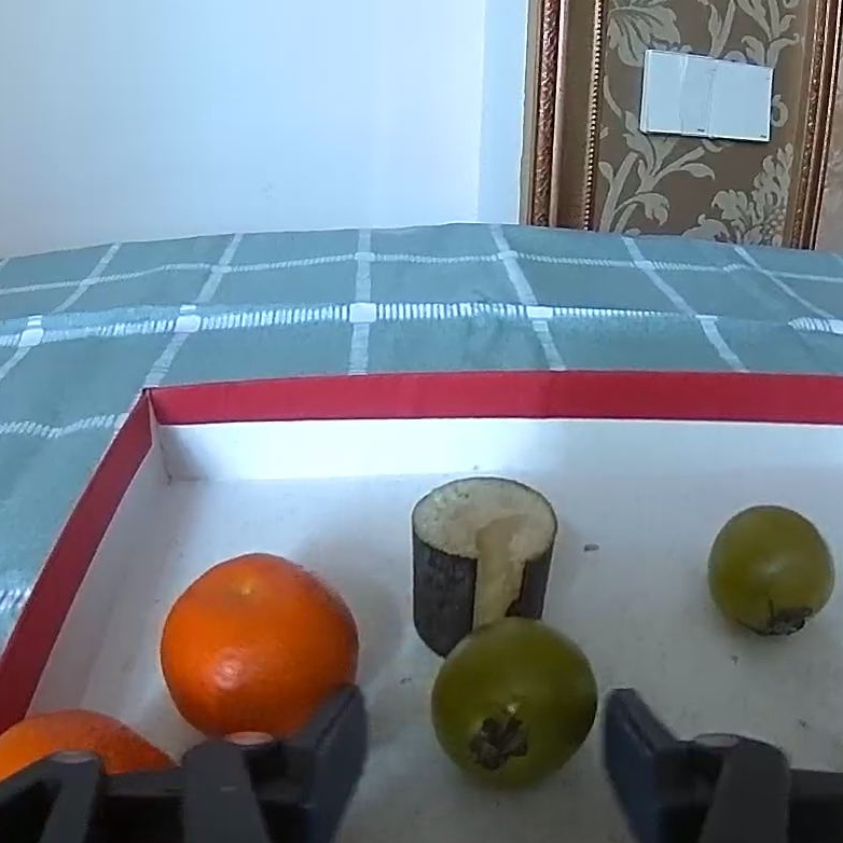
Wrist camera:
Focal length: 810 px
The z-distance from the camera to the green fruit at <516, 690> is 13.9 cm.
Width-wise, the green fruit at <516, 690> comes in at 3.1 cm.
